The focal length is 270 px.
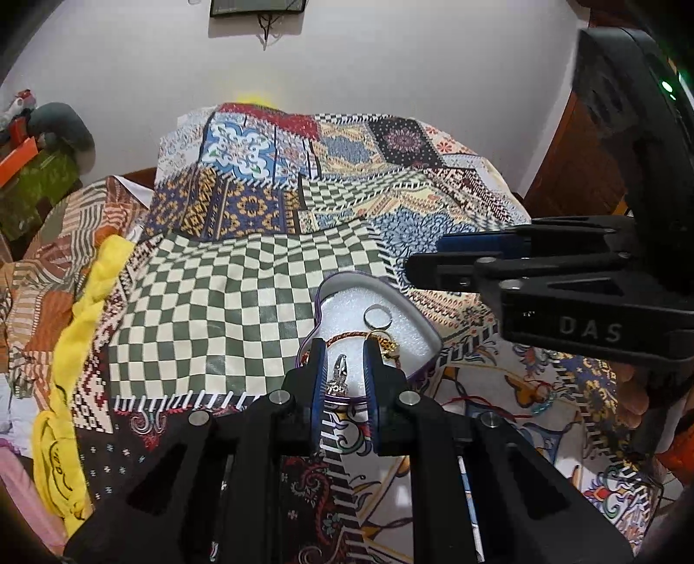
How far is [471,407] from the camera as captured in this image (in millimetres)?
151

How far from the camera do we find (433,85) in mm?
1097

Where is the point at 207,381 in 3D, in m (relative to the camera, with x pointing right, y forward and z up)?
(-0.098, 0.159, -0.071)

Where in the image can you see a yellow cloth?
(87, 313)

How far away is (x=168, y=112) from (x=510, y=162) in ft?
7.270

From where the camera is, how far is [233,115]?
1.336 ft

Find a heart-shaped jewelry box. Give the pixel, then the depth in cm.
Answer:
(423, 323), 18.7 cm

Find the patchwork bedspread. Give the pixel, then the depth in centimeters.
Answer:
[226, 304], 20.4 centimeters

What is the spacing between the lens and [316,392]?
8.4 cm

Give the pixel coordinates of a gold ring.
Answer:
(387,343)

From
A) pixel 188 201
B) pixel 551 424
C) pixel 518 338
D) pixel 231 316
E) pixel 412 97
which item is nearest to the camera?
pixel 518 338

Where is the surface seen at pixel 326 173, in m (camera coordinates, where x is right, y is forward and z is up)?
(-0.038, 0.444, 0.187)

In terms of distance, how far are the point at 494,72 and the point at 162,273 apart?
181.1 centimetres

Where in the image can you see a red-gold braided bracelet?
[345, 335]

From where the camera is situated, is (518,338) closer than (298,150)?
Yes

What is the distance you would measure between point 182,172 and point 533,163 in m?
2.308

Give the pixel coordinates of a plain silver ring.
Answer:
(376, 316)

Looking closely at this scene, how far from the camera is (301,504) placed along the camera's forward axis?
114 mm

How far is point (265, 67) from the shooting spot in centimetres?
86.5

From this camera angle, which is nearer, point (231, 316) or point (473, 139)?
point (231, 316)

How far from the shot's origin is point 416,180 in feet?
1.253

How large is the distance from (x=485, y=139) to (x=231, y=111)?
5.354 ft

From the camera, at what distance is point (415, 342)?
18.3cm
